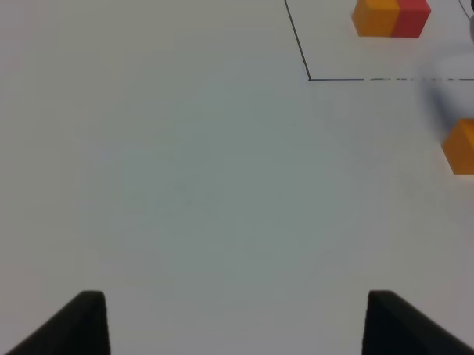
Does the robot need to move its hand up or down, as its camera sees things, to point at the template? up
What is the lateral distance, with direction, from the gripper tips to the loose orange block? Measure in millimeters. right: 183
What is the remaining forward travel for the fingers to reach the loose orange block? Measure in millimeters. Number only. 261
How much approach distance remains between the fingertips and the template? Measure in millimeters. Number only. 379
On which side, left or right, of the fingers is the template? right
